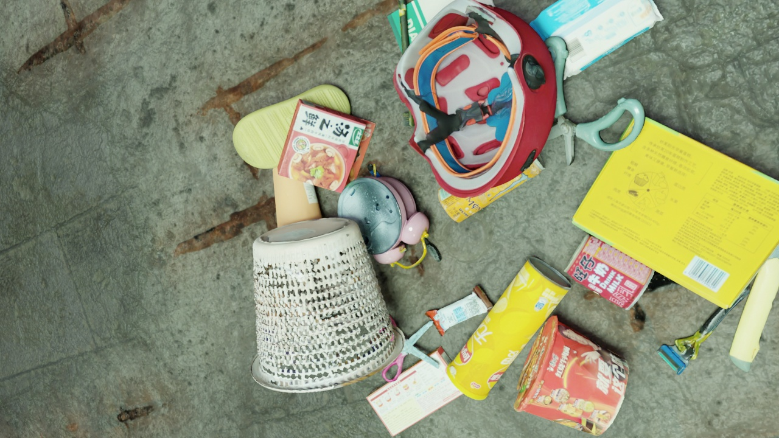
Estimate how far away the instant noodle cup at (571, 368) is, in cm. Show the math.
Edges: (525, 361), (624, 394)
True size across the line of sight ≈ 13.9 cm
Size in the image = √((624 - 525)² + (394 - 361)²) = 104 px
Focal length ≈ 560 px
Distance from the camera = focal length · true size / size in the image = 560 · 13.9 / 104 = 74.8 cm
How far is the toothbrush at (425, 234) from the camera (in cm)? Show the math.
Edges: (375, 164), (399, 266)
True size across the line of sight ≈ 16.3 cm
Size in the image = √((399 - 375)² + (266 - 164)²) = 105 px
Distance from the camera = focal length · true size / size in the image = 560 · 16.3 / 105 = 86.9 cm
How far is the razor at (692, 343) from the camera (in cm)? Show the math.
Edges: (668, 364), (750, 283)
True size across the line of sight ≈ 14.8 cm
Size in the image = √((750 - 668)² + (364 - 283)²) = 115 px
Distance from the camera = focal length · true size / size in the image = 560 · 14.8 / 115 = 72.1 cm
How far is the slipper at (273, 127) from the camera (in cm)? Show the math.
Edges: (239, 156), (336, 86)
True size across the line of sight ≈ 19.0 cm
Size in the image = √((336 - 239)² + (156 - 86)²) = 120 px
Distance from the camera = focal length · true size / size in the image = 560 · 19.0 / 120 = 88.7 cm
